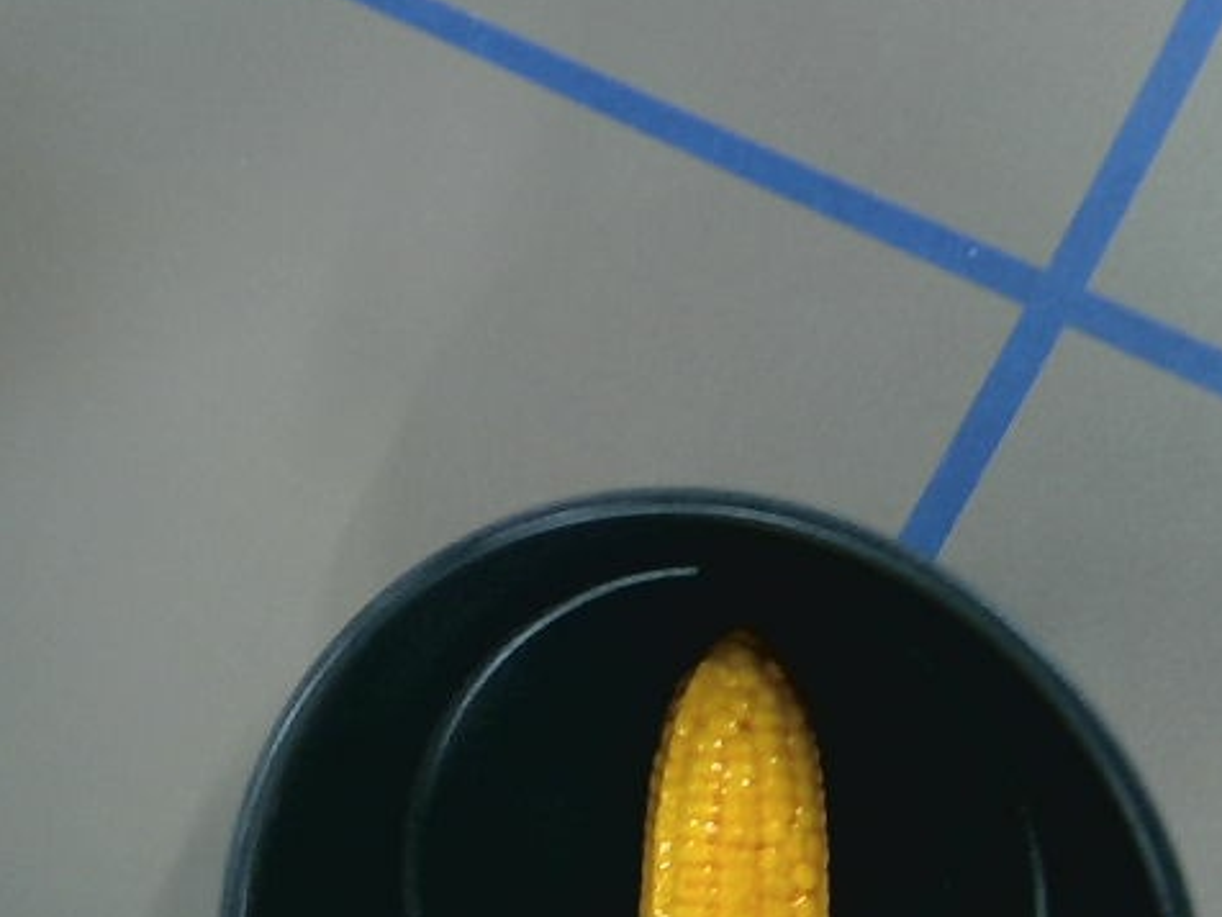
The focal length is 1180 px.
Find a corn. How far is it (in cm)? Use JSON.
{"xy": [732, 900], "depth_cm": 24.2}
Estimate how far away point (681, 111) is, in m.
0.318
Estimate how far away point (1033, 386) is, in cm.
28.8
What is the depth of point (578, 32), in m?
0.328
